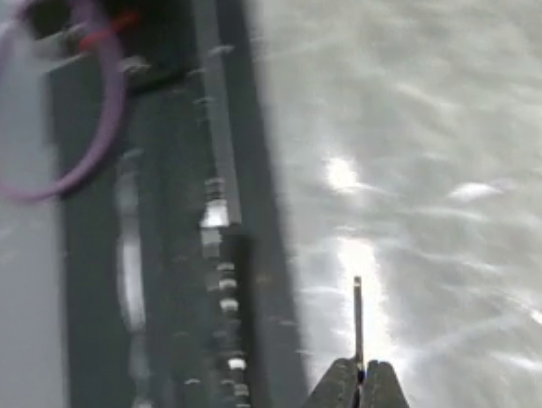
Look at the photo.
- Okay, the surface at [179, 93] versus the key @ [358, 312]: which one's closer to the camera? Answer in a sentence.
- Of the surface at [179, 93] and the key @ [358, 312], the one in front from the camera's view is the key @ [358, 312].
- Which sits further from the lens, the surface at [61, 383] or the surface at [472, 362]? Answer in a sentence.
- Of the surface at [472, 362] and the surface at [61, 383], the one with the larger depth is the surface at [61, 383].
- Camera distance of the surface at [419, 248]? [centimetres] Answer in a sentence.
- The distance between the lens and the surface at [419, 248] is 41.1 centimeters.
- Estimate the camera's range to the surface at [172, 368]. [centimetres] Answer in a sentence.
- The camera is separated from the surface at [172, 368] by 44.2 centimeters.
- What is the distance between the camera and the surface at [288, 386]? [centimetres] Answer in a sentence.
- The picture puts the surface at [288, 386] at a depth of 41.3 centimeters.
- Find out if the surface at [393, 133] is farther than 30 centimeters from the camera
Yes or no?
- Yes.
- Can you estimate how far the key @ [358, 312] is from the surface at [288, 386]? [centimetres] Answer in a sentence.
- The distance of the surface at [288, 386] from the key @ [358, 312] is about 5.9 centimeters.
